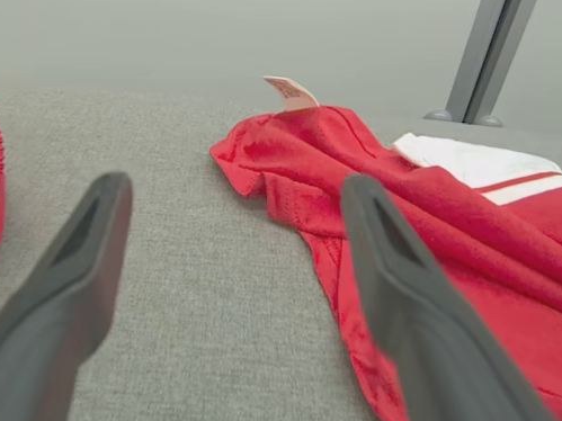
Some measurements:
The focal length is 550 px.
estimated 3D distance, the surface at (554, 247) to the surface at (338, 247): 98 millimetres
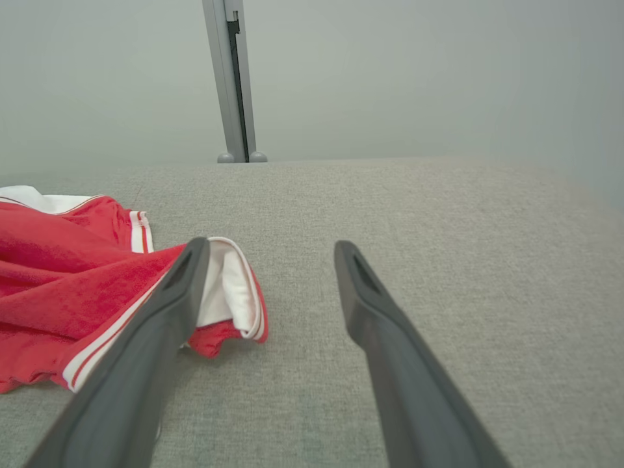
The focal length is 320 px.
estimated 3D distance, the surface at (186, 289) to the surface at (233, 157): 648 millimetres
